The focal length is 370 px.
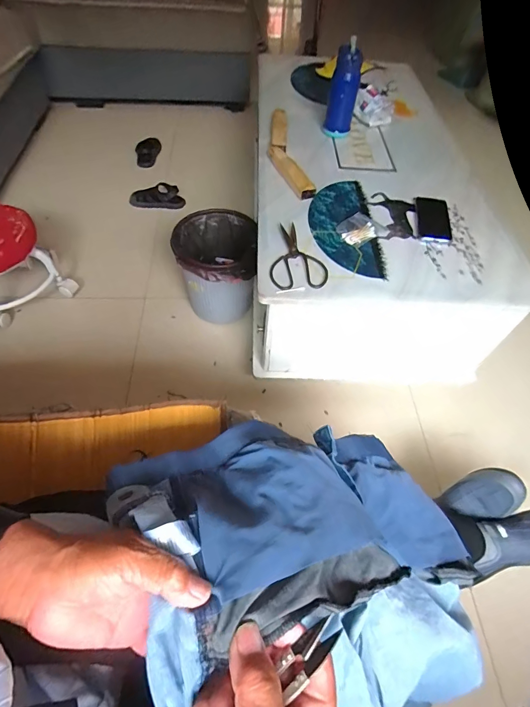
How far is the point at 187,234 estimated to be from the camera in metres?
1.09

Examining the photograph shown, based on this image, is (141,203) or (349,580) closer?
(349,580)

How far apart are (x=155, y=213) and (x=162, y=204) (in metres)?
0.13

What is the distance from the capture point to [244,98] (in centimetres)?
193.9

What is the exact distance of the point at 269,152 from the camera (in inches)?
39.41

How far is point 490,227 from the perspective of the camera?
889 millimetres

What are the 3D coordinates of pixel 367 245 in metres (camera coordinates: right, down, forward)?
(0.230, -0.242, 0.820)

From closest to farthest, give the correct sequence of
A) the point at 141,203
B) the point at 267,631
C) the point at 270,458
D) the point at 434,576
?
the point at 267,631 → the point at 270,458 → the point at 434,576 → the point at 141,203

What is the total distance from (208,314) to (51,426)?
2.298 feet

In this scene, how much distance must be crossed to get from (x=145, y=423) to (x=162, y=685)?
1.101 feet

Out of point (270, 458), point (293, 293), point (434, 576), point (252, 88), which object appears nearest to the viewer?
point (270, 458)

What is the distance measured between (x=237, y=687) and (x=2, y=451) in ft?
1.42

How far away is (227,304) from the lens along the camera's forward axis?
114.8 centimetres

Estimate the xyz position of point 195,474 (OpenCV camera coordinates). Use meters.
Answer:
(-0.074, 0.130, 0.394)

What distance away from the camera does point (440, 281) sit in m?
0.77

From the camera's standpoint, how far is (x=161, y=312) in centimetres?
117.9

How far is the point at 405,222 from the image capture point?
0.88 metres

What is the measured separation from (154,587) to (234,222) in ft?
3.25

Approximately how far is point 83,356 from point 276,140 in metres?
0.83

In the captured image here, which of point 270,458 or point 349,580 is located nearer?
point 349,580

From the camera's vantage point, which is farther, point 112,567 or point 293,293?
point 293,293

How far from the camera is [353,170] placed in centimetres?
102.2

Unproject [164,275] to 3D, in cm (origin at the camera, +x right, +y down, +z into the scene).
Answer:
(-34.1, -26.4, 123.8)
